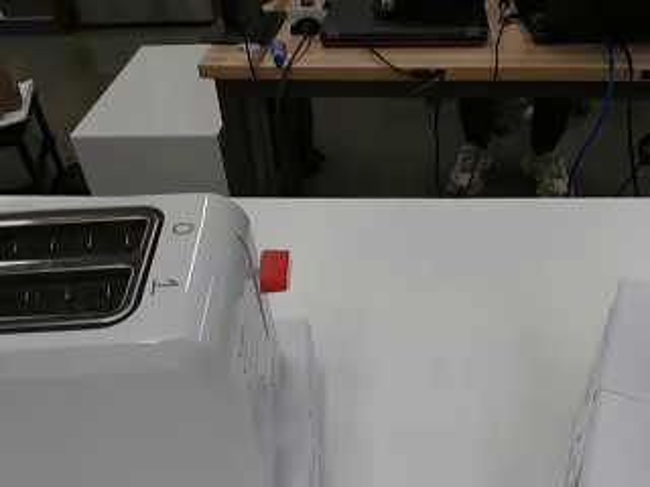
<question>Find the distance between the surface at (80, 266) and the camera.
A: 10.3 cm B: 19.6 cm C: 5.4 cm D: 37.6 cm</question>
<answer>D</answer>
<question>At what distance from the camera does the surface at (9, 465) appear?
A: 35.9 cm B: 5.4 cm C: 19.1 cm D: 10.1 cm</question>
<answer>A</answer>
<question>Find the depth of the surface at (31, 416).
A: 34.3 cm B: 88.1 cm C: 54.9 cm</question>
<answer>A</answer>
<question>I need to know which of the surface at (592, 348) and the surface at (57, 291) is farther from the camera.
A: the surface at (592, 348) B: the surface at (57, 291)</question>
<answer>A</answer>
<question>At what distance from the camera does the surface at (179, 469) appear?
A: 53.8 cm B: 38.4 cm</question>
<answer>B</answer>
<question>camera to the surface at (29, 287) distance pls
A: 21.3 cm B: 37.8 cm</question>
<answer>B</answer>
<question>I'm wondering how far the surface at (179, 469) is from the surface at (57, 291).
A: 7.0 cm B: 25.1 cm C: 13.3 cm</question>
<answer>C</answer>
